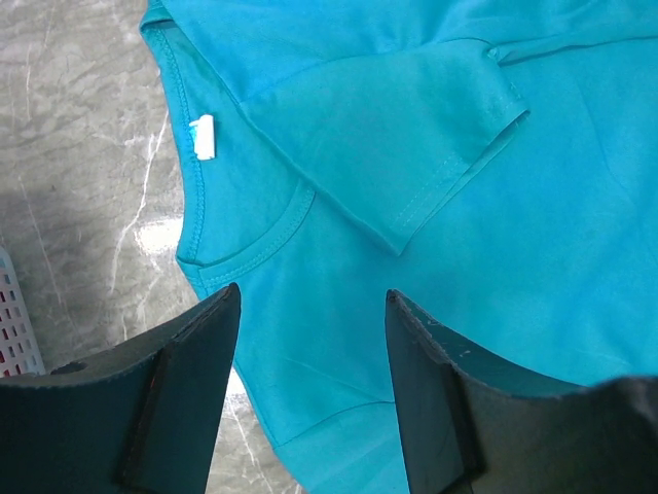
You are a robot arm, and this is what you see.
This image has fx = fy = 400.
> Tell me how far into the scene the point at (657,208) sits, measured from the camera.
28.9 cm
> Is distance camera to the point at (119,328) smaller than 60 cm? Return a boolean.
True
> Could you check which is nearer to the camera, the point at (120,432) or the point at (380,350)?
The point at (120,432)
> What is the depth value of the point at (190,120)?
26.7 cm
